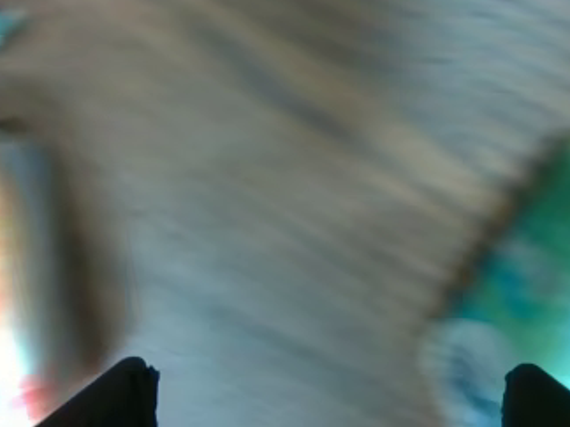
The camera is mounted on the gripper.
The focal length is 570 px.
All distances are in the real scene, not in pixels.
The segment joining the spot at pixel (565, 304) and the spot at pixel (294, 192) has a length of 8.1 cm.
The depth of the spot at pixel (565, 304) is 15.2 cm.
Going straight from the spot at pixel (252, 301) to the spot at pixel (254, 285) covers 0.5 cm.
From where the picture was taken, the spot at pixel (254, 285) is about 16.1 cm away.
